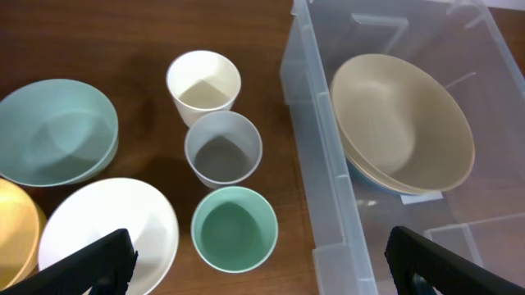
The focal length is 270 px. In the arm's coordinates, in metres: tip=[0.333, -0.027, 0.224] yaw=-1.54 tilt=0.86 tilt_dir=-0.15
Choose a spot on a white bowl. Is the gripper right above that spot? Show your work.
White bowl: pixel (117, 203)
Going straight down, the gripper lands at: (222, 251)
Offset right in the image ≈ -0.117 m
Offset up in the image ≈ 0.047 m
Image right, in the arm's axes = (cos(yaw), sin(yaw)) = (cos(-1.54), sin(-1.54)) = (0.031, -1.000)
Image up, in the arm's axes = (-sin(yaw), cos(yaw)) = (1.000, 0.031)
Move = offset right * image right + offset up * image up = -0.117 * (0.031, -1.000) + 0.047 * (1.000, 0.031) = (0.043, 0.118) m
Goal = tip + move = (0.333, -0.027) + (0.043, 0.118) = (0.376, 0.091) m
Distance to move = sqrt(0.043^2 + 0.118^2) = 0.126 m
Lined up (within 0.02 m)? 0.126 >= 0.02, so no
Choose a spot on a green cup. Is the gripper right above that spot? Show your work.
Green cup: pixel (234, 221)
Going straight down, the gripper lands at: (222, 251)
Offset right in the image ≈ 0.012 m
Offset up in the image ≈ 0.033 m
Image right, in the arm's axes = (cos(yaw), sin(yaw)) = (cos(-1.54), sin(-1.54)) = (0.031, -1.000)
Image up, in the arm's axes = (-sin(yaw), cos(yaw)) = (1.000, 0.031)
Move = offset right * image right + offset up * image up = 0.012 * (0.031, -1.000) + 0.033 * (1.000, 0.031) = (0.033, -0.011) m
Goal = tip + move = (0.333, -0.027) + (0.033, -0.011) = (0.366, -0.038) m
Distance to move = sqrt(0.033^2 + (-0.011)^2) = 0.035 m
Lined up (within 0.02 m)? 0.035 >= 0.02, so no
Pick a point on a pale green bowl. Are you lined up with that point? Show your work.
Pale green bowl: pixel (59, 121)
Going straight down, the gripper lands at: (222, 251)
Offset right in the image ≈ -0.204 m
Offset up in the image ≈ 0.142 m
Image right, in the arm's axes = (cos(yaw), sin(yaw)) = (cos(-1.54), sin(-1.54)) = (0.031, -1.000)
Image up, in the arm's axes = (-sin(yaw), cos(yaw)) = (1.000, 0.031)
Move = offset right * image right + offset up * image up = -0.204 * (0.031, -1.000) + 0.142 * (1.000, 0.031) = (0.136, 0.208) m
Goal = tip + move = (0.333, -0.027) + (0.136, 0.208) = (0.469, 0.181) m
Distance to move = sqrt(0.136^2 + 0.208^2) = 0.249 m
Lined up (within 0.02 m)? 0.249 >= 0.02, so no
